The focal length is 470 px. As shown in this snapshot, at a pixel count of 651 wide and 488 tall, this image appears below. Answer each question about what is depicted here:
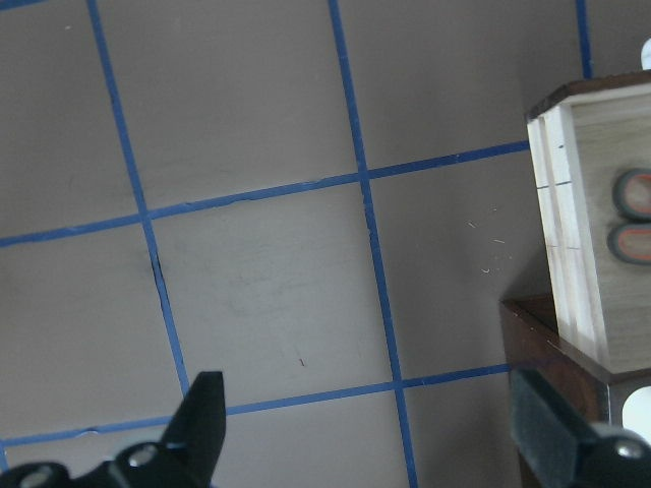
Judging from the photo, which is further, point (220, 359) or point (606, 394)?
point (220, 359)

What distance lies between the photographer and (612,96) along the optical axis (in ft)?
1.20

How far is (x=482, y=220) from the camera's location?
499 millimetres

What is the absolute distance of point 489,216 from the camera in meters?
0.50

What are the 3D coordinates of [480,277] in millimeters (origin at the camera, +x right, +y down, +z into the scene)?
(162, 37, 506)

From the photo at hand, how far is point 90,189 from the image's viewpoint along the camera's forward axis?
0.52m

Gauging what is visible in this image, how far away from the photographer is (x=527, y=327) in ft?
1.44

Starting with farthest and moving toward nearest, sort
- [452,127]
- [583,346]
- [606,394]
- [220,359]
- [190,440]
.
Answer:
1. [220,359]
2. [452,127]
3. [583,346]
4. [606,394]
5. [190,440]

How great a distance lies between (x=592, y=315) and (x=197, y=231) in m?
0.38

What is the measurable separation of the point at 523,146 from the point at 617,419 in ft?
0.92

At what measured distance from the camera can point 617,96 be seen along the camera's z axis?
36.7 centimetres

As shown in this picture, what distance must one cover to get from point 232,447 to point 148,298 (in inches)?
7.67

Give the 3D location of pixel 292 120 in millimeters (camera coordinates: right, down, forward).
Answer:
(-39, -127, 490)

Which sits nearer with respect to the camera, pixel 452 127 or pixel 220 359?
pixel 452 127

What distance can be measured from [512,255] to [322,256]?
0.664 ft

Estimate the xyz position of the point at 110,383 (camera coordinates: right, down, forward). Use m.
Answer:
(-0.249, 0.160, 0.532)

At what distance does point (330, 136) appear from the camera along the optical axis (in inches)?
19.32

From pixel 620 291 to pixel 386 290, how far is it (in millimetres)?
218

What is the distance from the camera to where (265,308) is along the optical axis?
51.5 cm

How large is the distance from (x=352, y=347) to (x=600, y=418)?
25.2cm

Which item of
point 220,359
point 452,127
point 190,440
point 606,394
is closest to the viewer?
point 190,440

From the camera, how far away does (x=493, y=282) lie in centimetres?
50.6

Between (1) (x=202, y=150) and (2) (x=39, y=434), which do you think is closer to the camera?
(1) (x=202, y=150)
